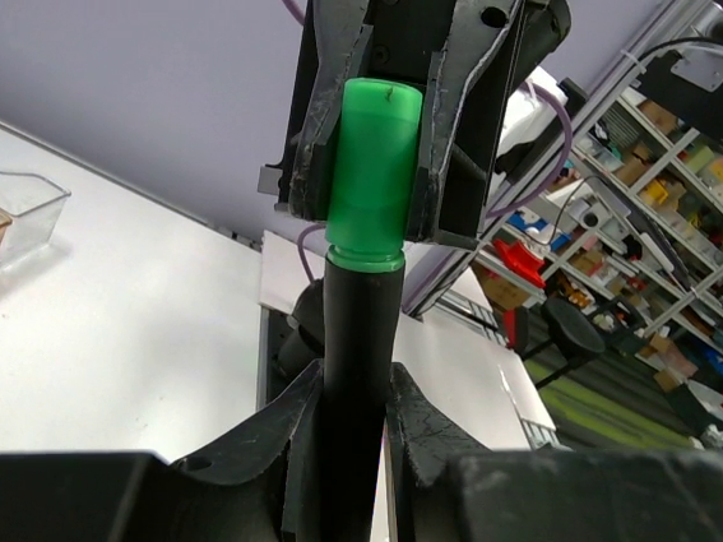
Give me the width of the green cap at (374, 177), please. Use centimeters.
1.5 centimeters.
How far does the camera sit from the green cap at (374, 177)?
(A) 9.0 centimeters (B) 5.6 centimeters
A
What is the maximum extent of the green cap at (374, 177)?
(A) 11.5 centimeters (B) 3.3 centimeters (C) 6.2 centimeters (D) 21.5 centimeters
B
